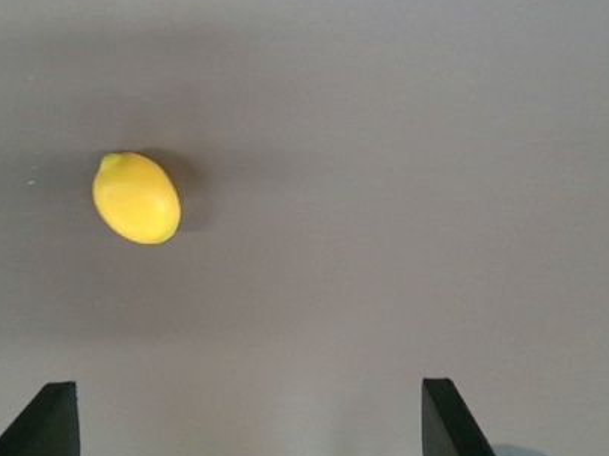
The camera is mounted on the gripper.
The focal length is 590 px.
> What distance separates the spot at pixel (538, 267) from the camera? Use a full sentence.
The z-distance from the camera to the spot at pixel (538, 267) is 0.593 m.
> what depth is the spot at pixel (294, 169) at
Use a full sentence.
From the lens, the spot at pixel (294, 169) is about 0.538 m away.
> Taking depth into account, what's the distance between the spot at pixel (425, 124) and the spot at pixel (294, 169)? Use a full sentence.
As the crow flies, the spot at pixel (425, 124) to the spot at pixel (294, 169) is 0.126 m.
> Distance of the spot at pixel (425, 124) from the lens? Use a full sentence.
The camera sees the spot at pixel (425, 124) at a depth of 0.527 m.
